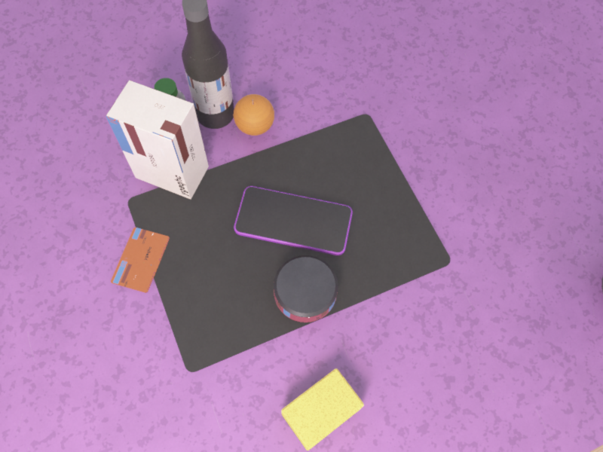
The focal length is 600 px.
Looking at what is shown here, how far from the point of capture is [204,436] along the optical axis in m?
0.743

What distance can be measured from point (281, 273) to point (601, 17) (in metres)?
0.724

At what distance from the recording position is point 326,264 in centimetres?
79.8

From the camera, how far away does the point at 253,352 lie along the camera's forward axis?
2.578 ft

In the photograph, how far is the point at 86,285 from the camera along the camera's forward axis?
2.679 feet

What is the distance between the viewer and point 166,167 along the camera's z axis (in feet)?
2.628

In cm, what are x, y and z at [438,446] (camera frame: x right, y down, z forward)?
(17.0, 27.3, 74.5)

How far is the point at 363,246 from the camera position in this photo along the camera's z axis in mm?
846

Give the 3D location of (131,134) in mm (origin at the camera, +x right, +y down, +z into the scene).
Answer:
(-213, -115, 751)

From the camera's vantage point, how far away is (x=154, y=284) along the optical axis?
0.820 metres

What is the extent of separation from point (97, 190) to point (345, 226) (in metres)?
0.364

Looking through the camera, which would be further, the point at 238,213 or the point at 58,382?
the point at 238,213

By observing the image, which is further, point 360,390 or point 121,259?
point 121,259

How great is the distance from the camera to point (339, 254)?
2.739 feet

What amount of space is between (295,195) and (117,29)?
427mm

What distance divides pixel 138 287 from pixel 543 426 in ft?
1.820

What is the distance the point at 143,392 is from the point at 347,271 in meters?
0.311

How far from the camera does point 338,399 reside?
2.379ft

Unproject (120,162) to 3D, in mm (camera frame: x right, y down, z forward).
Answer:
(-269, -95, 894)

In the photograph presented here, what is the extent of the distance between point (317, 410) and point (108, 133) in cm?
51.6
